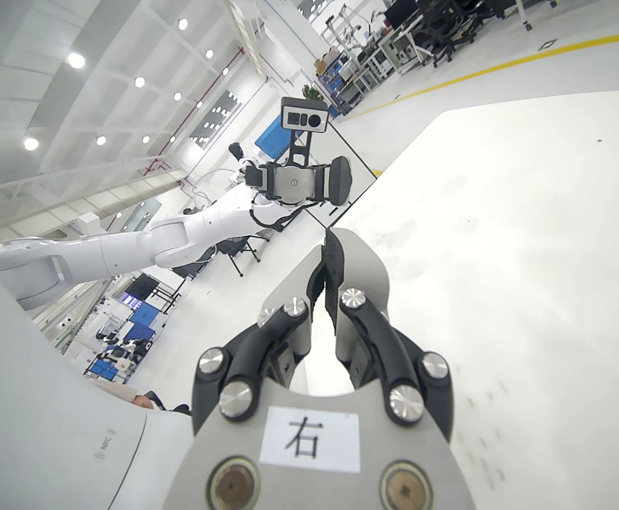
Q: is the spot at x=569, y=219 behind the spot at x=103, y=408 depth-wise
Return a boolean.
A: False
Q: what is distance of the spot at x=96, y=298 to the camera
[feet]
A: 16.1 ft
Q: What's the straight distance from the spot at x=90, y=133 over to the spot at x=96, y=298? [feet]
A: 11.7 ft
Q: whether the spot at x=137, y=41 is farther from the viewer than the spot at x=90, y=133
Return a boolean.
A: False
